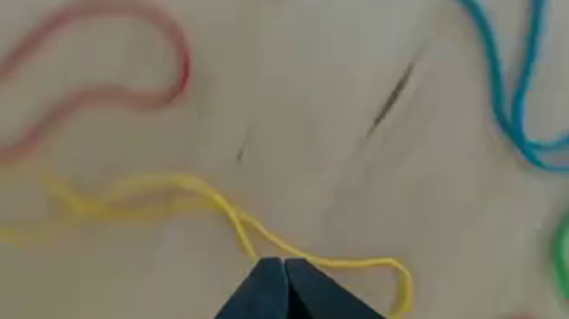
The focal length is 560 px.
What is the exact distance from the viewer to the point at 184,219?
17.9 centimetres

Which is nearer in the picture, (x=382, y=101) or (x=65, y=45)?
(x=65, y=45)

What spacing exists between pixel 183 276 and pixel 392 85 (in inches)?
3.62

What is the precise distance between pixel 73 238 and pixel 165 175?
0.118ft

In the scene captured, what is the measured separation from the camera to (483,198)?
198 millimetres

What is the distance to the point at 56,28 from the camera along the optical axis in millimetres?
164

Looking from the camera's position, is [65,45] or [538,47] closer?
[65,45]

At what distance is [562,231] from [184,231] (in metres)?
0.13

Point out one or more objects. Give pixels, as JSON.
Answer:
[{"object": "yellow rubber band", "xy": [176, 207]}]

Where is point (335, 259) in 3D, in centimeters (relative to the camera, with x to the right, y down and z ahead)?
(1.7, 3.4, 19.1)

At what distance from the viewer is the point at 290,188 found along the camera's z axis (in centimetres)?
18.5

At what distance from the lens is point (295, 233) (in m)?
0.19

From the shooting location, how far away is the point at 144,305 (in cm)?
18.0

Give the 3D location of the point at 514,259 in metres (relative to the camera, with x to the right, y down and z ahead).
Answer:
(0.078, 0.035, 0.203)

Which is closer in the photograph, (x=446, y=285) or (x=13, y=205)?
(x=13, y=205)

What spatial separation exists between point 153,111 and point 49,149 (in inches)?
1.37

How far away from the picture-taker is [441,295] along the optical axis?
0.20 metres

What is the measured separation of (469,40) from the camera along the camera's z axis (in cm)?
19.0
